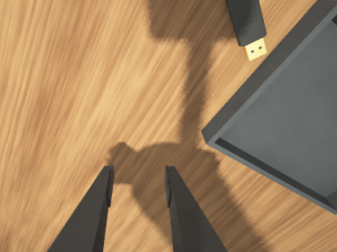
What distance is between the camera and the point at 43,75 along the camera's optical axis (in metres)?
0.162

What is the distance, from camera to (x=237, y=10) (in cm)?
14.5

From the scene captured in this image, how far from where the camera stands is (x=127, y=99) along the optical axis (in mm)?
178

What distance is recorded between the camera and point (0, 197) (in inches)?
8.81

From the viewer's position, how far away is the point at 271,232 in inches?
11.26

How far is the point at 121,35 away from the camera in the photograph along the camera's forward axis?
15.3cm

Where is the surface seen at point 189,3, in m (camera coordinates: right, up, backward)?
(0.013, 0.079, -0.147)

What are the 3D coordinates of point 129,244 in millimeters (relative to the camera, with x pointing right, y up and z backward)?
(-50, -148, -282)

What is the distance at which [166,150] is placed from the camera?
209 millimetres

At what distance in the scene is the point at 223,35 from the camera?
16.0cm

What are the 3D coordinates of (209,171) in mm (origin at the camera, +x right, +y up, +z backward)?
(39, -45, -227)

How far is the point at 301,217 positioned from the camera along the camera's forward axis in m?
0.274
